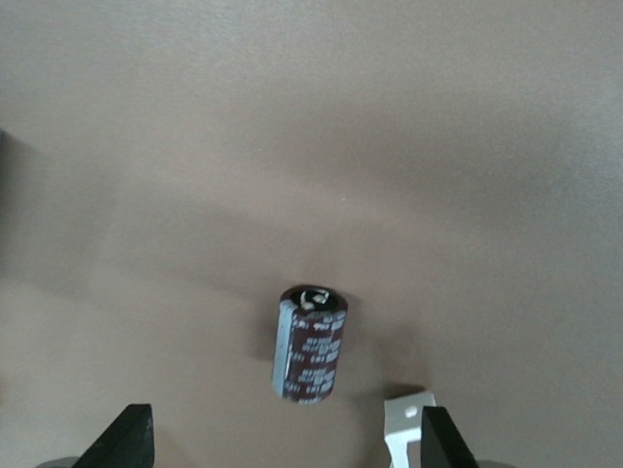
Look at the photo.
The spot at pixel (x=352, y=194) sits twenty centimetres from the camera.
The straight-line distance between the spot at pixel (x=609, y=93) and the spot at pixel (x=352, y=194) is eleven centimetres.
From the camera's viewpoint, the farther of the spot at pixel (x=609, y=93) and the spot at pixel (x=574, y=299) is the spot at pixel (x=574, y=299).
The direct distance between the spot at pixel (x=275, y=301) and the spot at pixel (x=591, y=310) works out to fifteen centimetres.
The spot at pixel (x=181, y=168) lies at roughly twenty centimetres from the camera.
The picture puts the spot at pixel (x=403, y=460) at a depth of twenty-two centimetres.
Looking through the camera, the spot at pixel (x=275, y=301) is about twenty-two centimetres away.
